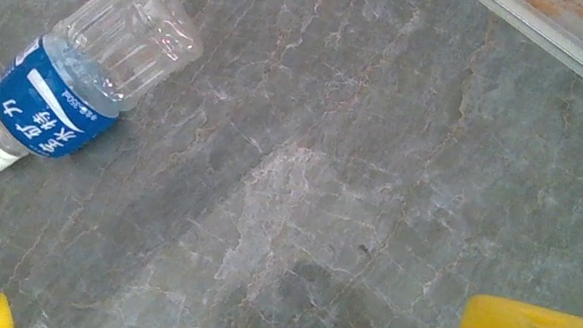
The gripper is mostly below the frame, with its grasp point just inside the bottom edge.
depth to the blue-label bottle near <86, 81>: 255 mm
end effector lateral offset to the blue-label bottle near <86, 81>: 84 mm left
